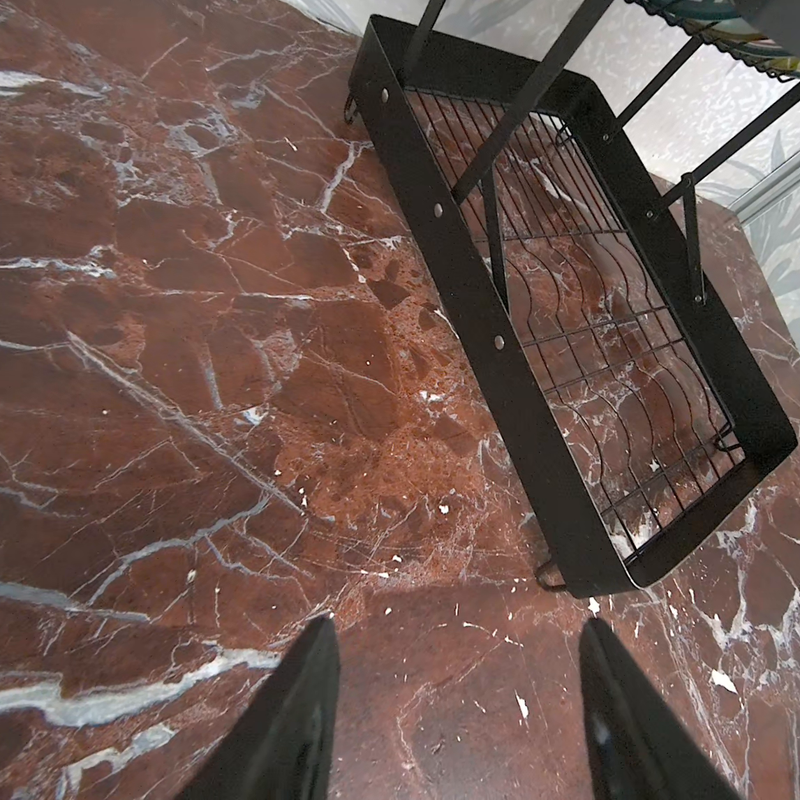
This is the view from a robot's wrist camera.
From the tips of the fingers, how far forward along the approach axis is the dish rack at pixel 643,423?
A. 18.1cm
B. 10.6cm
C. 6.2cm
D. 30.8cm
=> D
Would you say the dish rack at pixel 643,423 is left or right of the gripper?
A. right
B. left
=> A
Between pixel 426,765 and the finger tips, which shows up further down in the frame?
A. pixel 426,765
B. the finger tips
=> A
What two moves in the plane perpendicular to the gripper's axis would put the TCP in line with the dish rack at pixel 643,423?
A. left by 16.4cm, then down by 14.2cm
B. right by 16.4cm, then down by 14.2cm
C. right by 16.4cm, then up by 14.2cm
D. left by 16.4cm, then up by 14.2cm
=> B
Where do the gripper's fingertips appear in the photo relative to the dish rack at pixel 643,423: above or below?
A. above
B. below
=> B
